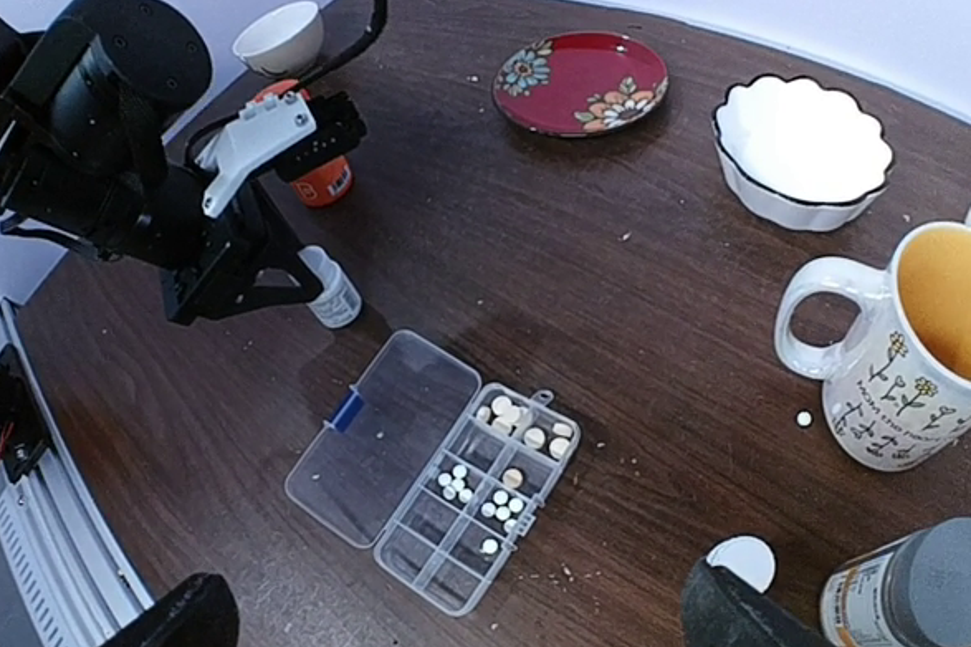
After the wrist spins the camera half a turn around its viewing axis, where would the white bottle near (336, 306) be relative to the mug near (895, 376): right or left? right
Would a block dropped immediately to the image-right of the white bottle near (336, 306) crowd the space between the white bottle near (336, 306) and the mug? yes
Compared with the small bottle near (899, 599), does the white bottle near (336, 306) have more room between it and the photo's bottom edge? yes
To slide the small bottle near (899, 599) toward the centre of the photo, which side of it should I push, left or right? right
If the camera's view of one object were obstructed by the other after lining them up, which would be doing the obstructing, the mug or the white bottle near (336, 306)? the mug
If a sensor reports each object's distance from the lens in meters, which reading would be lower, the mug or the white bottle near (336, 306)? the mug
